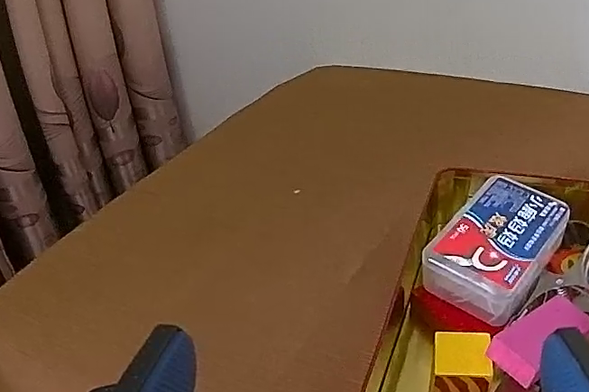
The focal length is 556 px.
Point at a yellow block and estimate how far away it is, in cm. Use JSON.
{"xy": [460, 353], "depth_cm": 27.6}
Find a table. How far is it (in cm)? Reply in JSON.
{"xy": [241, 277], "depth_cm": 40.2}
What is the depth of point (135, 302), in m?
0.38
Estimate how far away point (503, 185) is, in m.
0.36
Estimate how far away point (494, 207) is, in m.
0.34
